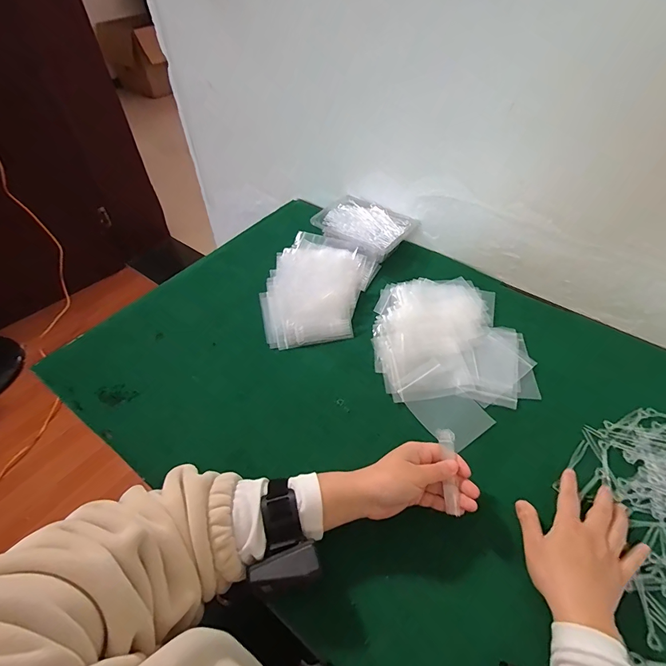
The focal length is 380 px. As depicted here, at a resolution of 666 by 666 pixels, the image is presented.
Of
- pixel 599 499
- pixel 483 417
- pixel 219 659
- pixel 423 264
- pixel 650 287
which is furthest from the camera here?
pixel 423 264

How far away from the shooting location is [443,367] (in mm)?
557

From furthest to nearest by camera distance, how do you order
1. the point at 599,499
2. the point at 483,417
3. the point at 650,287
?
the point at 650,287 → the point at 483,417 → the point at 599,499

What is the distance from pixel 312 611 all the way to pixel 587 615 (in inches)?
9.68

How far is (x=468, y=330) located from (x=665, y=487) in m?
0.297

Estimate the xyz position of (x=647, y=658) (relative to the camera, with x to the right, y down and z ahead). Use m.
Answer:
(0.287, 0.296, 0.345)

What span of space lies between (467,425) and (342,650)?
286mm

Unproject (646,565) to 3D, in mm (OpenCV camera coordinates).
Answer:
(326, 242, 394)

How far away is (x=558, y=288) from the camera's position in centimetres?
63.9

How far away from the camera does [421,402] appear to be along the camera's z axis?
20.95 inches

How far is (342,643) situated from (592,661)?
20.7 cm

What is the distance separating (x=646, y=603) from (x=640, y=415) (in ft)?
0.761

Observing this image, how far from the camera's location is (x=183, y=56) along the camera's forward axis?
2.618 ft

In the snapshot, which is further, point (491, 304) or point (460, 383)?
point (491, 304)

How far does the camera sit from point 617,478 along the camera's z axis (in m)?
0.450

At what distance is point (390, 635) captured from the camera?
0.359 m

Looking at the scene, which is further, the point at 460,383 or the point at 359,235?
the point at 359,235

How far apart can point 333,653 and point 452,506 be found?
178 mm

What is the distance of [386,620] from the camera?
1.199 ft

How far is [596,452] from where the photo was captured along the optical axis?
474 mm

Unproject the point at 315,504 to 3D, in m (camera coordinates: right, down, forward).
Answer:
(-0.018, 0.172, 0.380)

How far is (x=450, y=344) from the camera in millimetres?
583

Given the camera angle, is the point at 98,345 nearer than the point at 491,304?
Yes
